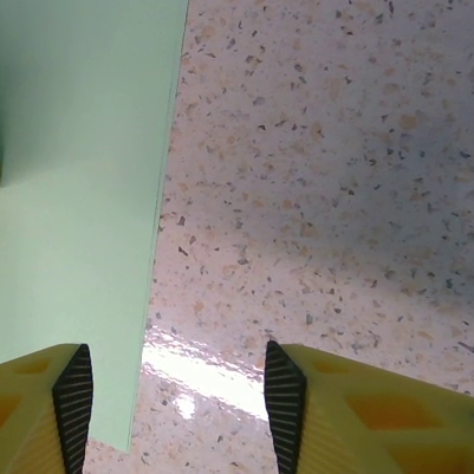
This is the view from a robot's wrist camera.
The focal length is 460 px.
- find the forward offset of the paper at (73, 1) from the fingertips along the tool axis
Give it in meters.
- 0.115 meters.
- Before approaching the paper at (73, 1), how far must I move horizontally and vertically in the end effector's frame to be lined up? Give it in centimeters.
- Left by 3.8 centimeters, up by 6.1 centimeters.
